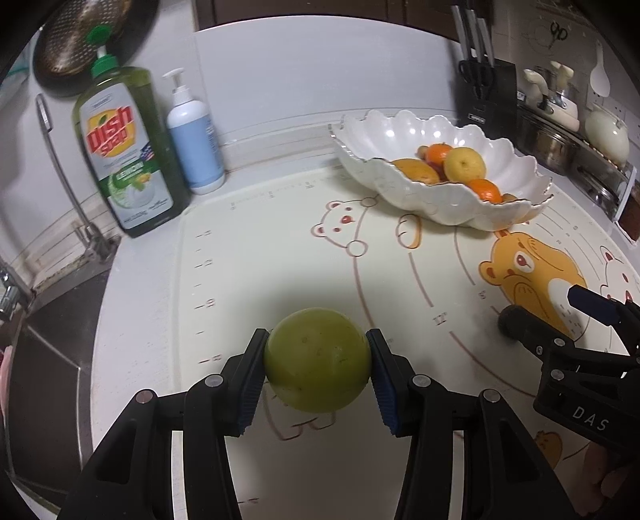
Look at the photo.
how far away is the round green fruit located at column 317, row 360 from the white pump bottle located at column 195, row 148
In centimetres, please. Answer in a sentence.
It's about 30.3 cm.
Not the length, the width: how wide is the round green fruit located at column 317, row 360, in centimetres? Tell me briefly.
Looks like 4.3 cm.
